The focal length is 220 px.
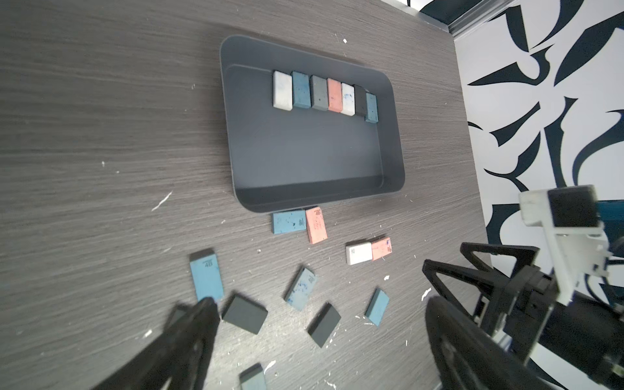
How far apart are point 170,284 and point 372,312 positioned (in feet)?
0.91

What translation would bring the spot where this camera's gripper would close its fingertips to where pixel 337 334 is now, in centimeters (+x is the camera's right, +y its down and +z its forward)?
(2.8, 14.5, 21.4)

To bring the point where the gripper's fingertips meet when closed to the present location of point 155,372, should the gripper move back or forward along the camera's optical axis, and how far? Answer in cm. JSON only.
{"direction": "back", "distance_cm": 3.3}

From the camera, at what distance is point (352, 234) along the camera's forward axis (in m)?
0.34

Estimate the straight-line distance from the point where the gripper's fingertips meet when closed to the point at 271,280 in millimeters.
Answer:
192

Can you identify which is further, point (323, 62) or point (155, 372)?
point (323, 62)

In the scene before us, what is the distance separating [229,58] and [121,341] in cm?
29.2

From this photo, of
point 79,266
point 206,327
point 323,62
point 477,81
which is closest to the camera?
point 206,327

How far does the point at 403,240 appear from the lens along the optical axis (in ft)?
1.32

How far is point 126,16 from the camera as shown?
0.22 m

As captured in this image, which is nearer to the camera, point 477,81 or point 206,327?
point 206,327

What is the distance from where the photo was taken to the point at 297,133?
1.016ft

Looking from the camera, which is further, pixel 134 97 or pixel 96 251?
pixel 134 97

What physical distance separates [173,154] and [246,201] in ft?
0.29

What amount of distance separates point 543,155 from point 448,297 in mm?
533

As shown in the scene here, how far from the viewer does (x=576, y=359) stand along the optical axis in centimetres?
16.8

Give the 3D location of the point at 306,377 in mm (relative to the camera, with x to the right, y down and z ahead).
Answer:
(-14, 229, 279)

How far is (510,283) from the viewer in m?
0.18

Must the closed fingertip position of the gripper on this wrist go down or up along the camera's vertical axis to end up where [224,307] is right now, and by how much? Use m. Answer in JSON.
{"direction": "down", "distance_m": 0.074}

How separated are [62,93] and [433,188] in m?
0.56

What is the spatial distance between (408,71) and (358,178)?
28.4cm

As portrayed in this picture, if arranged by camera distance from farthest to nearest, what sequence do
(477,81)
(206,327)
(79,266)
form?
(477,81) > (79,266) > (206,327)

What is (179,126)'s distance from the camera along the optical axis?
0.24 m

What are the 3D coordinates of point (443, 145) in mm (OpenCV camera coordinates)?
(298, -94, 516)

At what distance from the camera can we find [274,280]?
0.27m

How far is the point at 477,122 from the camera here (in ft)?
2.03

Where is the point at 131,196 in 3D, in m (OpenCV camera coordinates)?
(-0.179, 0.008, 0.209)
